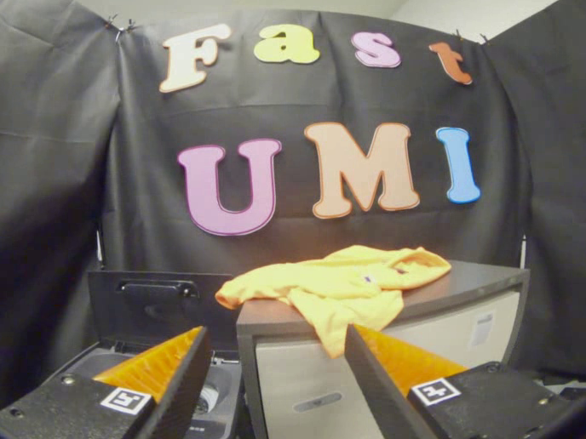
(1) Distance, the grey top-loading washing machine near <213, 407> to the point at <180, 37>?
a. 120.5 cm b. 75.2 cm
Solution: a
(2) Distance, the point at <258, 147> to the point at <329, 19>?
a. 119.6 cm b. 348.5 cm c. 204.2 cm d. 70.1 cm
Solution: d
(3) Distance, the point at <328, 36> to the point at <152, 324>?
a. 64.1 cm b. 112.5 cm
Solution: b
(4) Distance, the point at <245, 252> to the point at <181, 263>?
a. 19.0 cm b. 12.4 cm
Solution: a
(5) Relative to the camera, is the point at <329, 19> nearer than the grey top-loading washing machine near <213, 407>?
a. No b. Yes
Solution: a
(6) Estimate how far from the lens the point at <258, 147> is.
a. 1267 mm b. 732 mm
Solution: b
